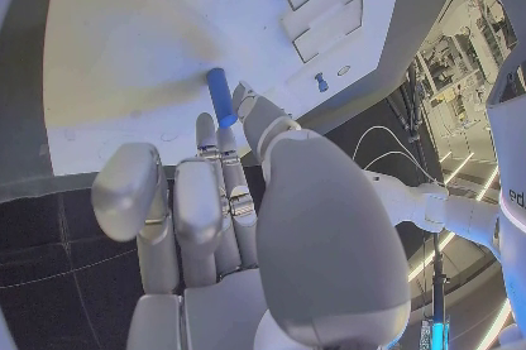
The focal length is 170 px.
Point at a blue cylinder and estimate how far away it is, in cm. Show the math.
Pixel: (218, 85)
Endpoints: (213, 70), (229, 126)
Size in the image = √((229 − 213)² + (126 − 70)²) = 58 px
Actual size ≈ 4.3 cm
Distance from the camera = focal length × actual size / size in the image = 170 × 4.3 / 58 = 12.6 cm
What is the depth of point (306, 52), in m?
0.143
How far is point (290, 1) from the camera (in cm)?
9.6
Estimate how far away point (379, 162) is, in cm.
66.8
